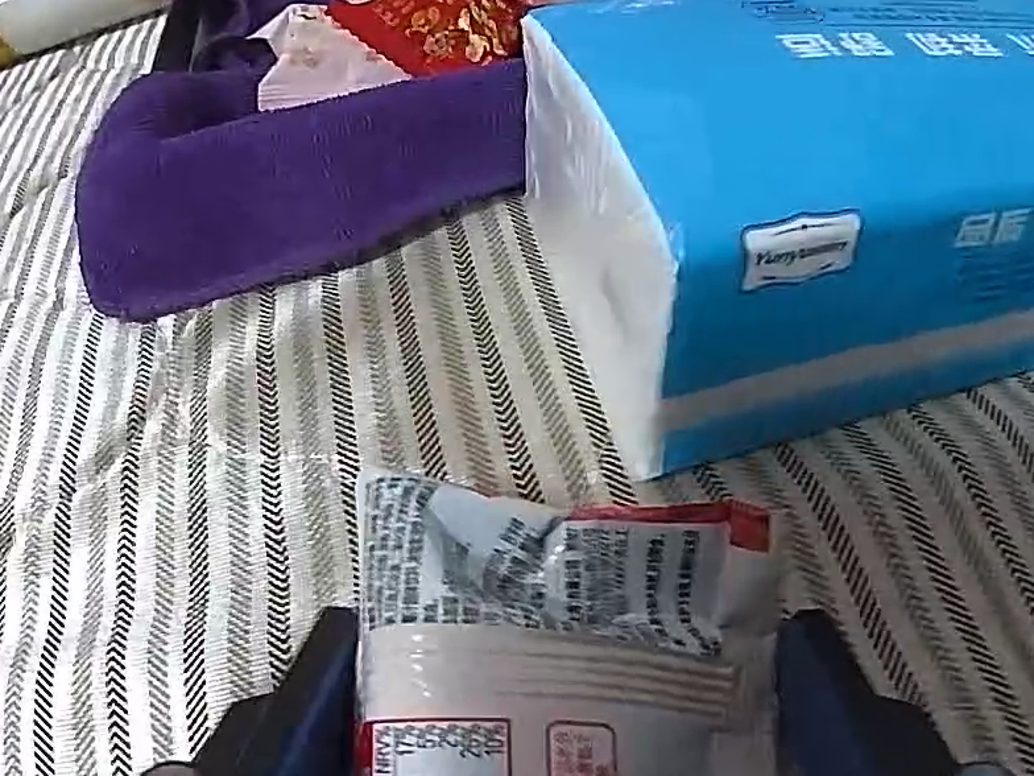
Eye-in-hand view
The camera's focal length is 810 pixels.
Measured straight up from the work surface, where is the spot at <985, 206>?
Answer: about 5.3 centimeters
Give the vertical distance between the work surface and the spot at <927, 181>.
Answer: about 5.6 centimeters
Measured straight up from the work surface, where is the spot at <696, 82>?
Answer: about 5.8 centimeters
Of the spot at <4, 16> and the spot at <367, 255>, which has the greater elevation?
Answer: the spot at <4, 16>
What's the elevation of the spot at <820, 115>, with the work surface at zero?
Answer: about 5.8 centimeters
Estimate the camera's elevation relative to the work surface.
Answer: about 12.0 centimeters
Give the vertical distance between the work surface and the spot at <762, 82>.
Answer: about 5.9 centimeters
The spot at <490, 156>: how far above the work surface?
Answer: about 1.8 centimeters
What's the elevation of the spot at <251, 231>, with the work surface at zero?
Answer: about 1.6 centimeters
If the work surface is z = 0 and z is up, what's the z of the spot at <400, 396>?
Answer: about 0.0 centimeters
